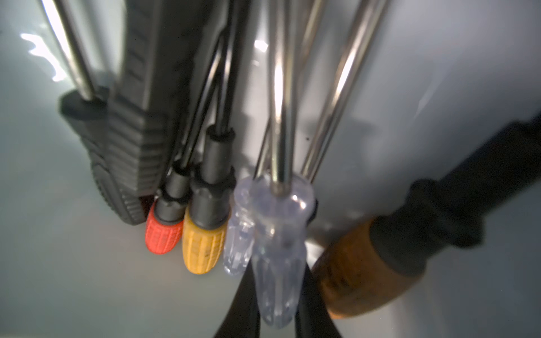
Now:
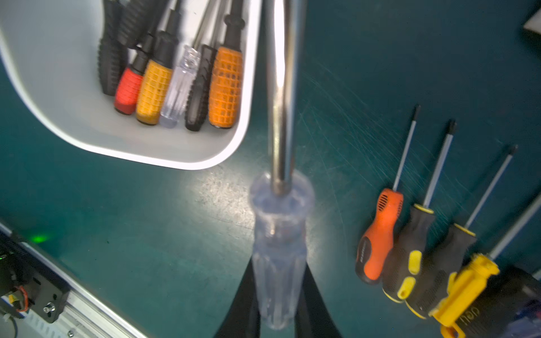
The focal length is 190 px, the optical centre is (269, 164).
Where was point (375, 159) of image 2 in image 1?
out of view
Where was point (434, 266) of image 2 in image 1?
out of view
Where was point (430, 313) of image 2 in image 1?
out of view
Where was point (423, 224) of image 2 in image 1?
out of view
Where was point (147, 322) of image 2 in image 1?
out of view
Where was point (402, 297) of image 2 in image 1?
out of view
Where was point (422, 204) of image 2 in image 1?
out of view
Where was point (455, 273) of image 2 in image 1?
out of view
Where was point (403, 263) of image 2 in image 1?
out of view
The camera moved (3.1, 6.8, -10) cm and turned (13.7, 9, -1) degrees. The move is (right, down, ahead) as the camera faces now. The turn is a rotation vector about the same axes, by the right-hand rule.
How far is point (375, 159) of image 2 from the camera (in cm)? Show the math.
Same point in image 1: out of view, so can't triangulate
Estimated depth ≈ 17.5 cm
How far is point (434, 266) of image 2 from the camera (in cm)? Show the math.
Same point in image 1: out of view, so can't triangulate
Estimated depth ≈ 16.3 cm
